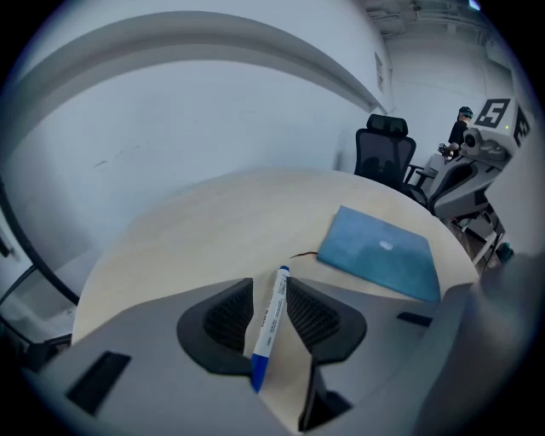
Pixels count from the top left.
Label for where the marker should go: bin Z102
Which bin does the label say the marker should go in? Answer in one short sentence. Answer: The marker should go in bin Z102.
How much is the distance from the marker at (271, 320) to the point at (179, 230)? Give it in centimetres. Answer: 30.2
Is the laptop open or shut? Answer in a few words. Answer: It is shut
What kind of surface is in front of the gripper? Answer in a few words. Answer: A light wooden table
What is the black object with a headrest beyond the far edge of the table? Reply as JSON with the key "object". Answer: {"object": "office chair"}
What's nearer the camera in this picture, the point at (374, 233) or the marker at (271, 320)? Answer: marker at (271, 320)
